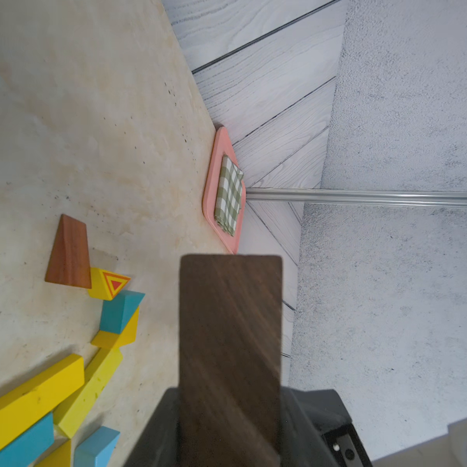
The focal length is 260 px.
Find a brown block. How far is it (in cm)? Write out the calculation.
Pixel: (67, 271)
Endpoints: (67, 285), (78, 220)
Apparent size = √((78 - 67)² + (285 - 220)²) = 66 px
Physical size ≈ 6.0 cm
Distance = focal length · physical size / apparent size = 260 · 6.0 / 66 = 23.6 cm
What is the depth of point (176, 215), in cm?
46.7
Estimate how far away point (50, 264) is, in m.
0.234
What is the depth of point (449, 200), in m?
0.738
